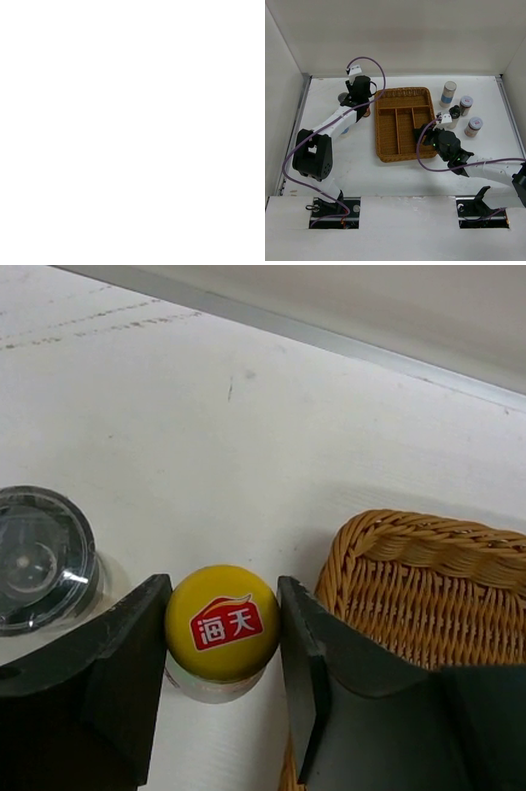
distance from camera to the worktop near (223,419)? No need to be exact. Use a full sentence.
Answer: Seen from the camera, the worktop near (223,419) lies at a depth of 36 cm.
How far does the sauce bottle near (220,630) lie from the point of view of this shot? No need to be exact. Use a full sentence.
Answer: The scene depth at the sauce bottle near (220,630) is 13 cm.
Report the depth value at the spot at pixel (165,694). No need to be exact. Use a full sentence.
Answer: In this image, the depth of the spot at pixel (165,694) is roughly 30 cm.
